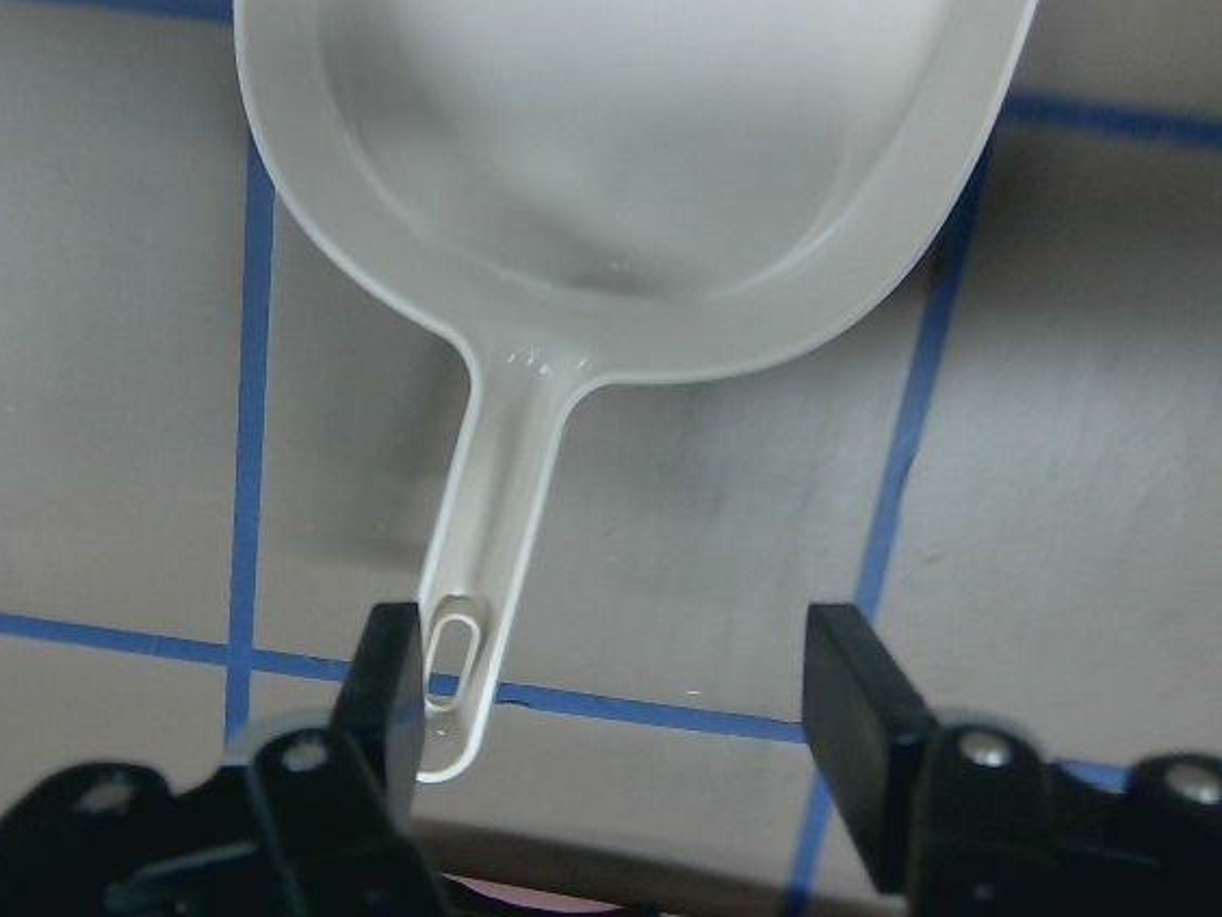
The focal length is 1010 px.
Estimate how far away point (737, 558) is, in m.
0.379
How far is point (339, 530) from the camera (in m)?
0.382
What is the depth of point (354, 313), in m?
0.359
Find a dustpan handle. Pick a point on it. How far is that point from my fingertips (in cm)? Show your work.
Where the fingertips would meet: at (619, 640), depth ≈ 15.9 cm
Dustpan handle: at (525, 391), depth ≈ 29.8 cm
Forward = object depth - fingertip depth = 29.8 - 15.9 = 13.9 cm
Right of the fingertips ≈ -1.8 cm
Down from the fingertips ≈ -3.9 cm
Distance = √(forward² + right² + down²) = √(13.9² + (-1.8)² + (-3.9)²) = 14.5 cm
